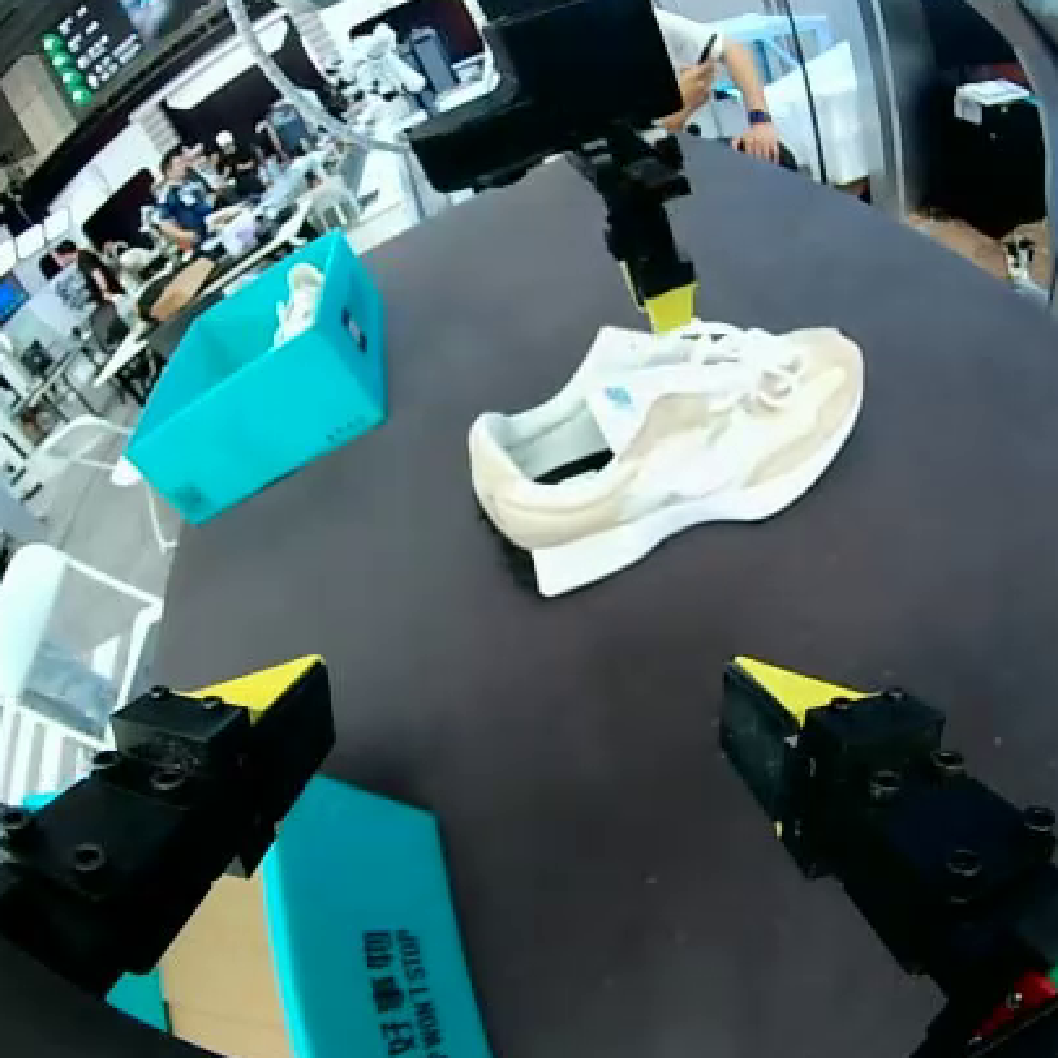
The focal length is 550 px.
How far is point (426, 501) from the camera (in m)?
0.479
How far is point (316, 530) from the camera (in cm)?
51.0
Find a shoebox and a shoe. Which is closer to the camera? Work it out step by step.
Shoebox: pixel (248, 407), depth ~ 52.9 cm
Shoe: pixel (704, 420), depth ~ 30.4 cm
Depths: 30.4 < 52.9
Closer to the camera: shoe
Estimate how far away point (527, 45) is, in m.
0.165
